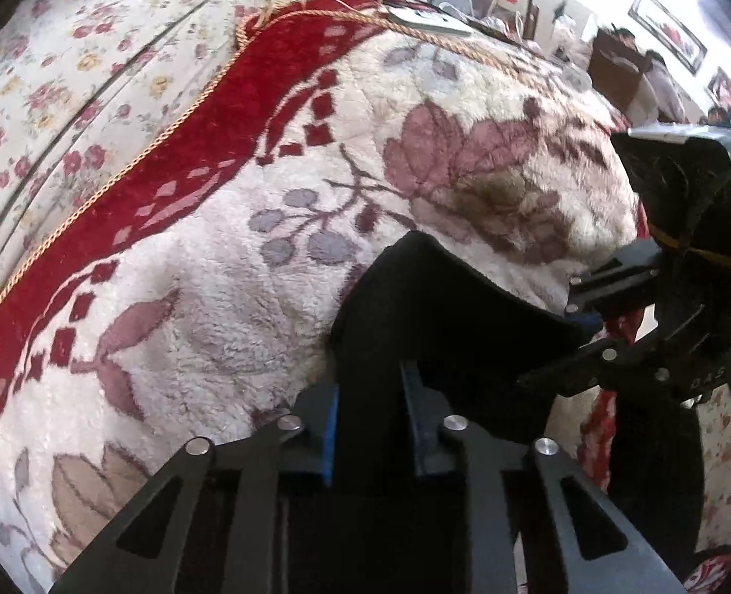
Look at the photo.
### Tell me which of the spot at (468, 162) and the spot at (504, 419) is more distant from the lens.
spot at (468, 162)

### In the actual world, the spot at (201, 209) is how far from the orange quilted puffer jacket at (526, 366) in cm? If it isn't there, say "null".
null

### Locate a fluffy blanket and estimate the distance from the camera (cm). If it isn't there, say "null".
(225, 294), 14.6cm

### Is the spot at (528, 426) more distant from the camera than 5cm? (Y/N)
Y

